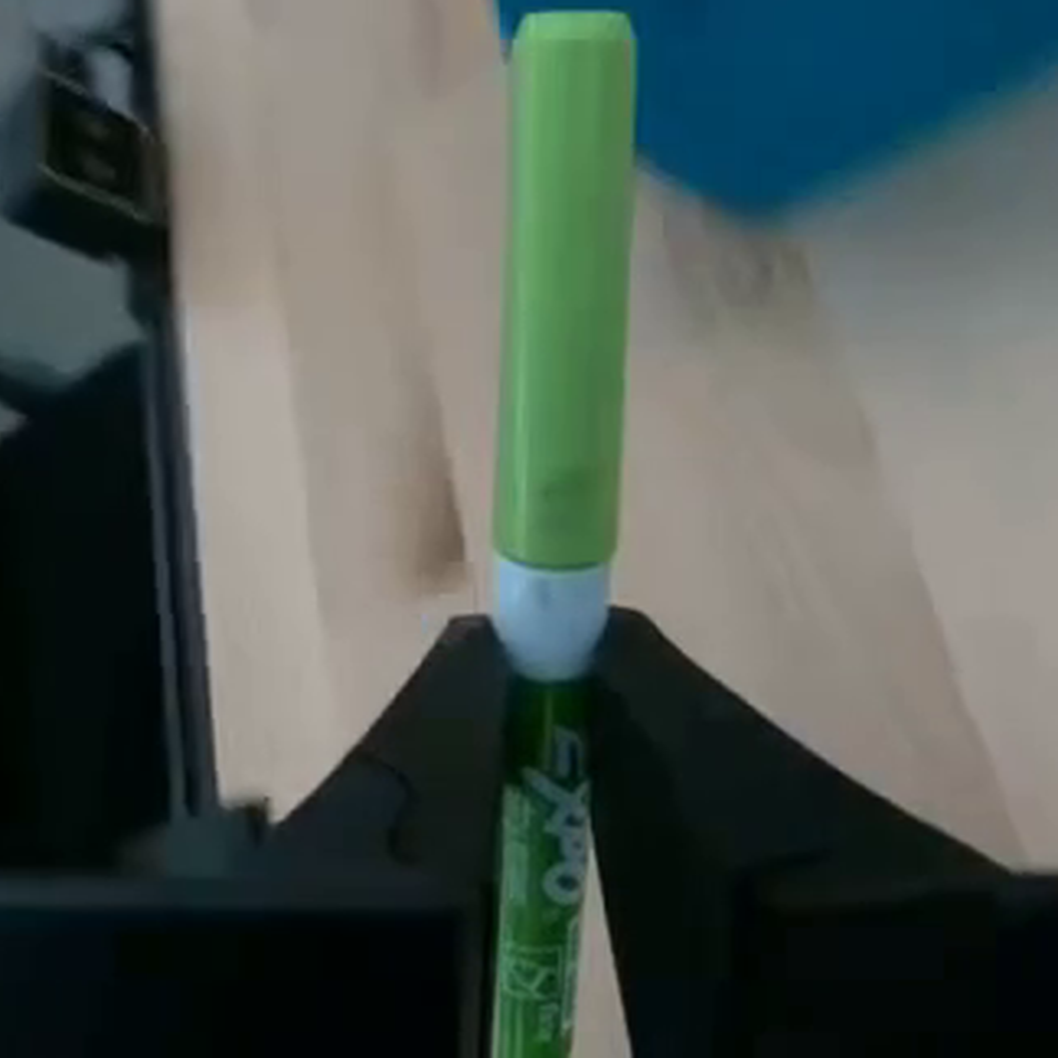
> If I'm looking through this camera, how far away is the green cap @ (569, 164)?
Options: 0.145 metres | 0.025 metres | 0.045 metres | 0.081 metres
0.081 metres
